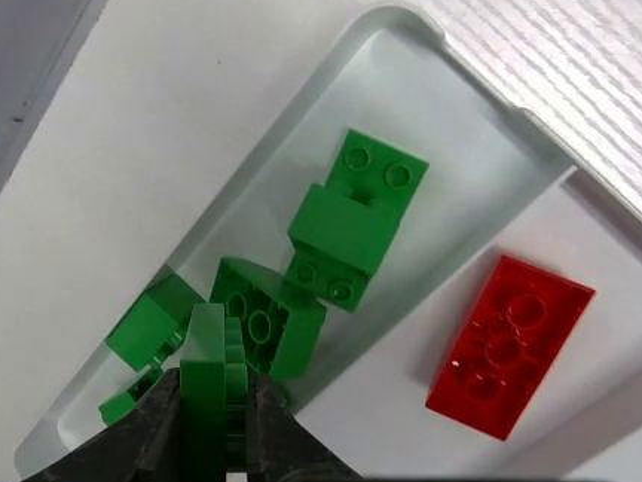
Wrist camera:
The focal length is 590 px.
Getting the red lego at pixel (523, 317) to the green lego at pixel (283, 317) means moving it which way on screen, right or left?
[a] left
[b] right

a

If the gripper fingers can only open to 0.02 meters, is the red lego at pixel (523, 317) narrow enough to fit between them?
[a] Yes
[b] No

b

